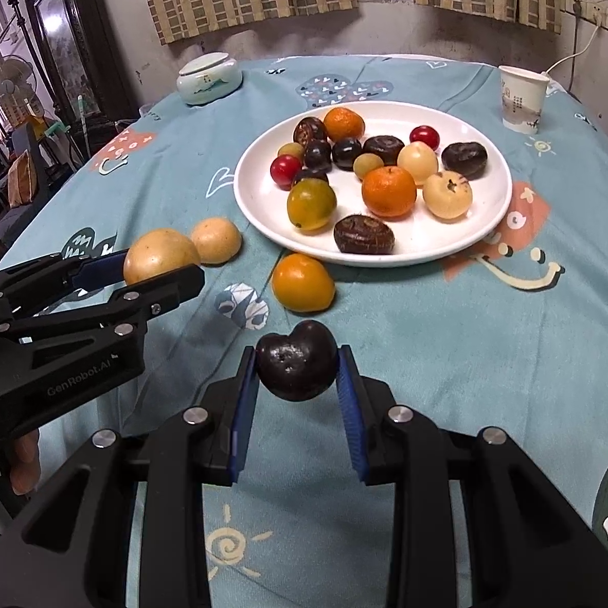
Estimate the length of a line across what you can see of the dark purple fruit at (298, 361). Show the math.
Real size ≈ 2.5 cm
Endpoints: (288, 334), (312, 398)
Size in pixels = √((312 − 288)² + (398 − 334)²) = 68 px
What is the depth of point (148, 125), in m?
0.537
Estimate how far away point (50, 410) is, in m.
0.075
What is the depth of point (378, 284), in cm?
21.6
